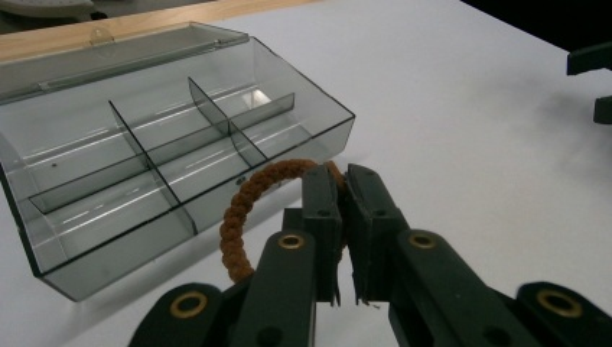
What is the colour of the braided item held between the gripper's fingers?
The braided item is brown.
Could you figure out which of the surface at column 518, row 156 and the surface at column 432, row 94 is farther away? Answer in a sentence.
The surface at column 432, row 94 lies farther out.
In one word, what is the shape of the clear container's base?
Rectangular
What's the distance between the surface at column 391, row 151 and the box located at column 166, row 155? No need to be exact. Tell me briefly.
Roughly 17 centimeters.
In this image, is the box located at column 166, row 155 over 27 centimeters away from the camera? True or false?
false
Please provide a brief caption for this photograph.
Robot gripper holding a braided loop near an open container
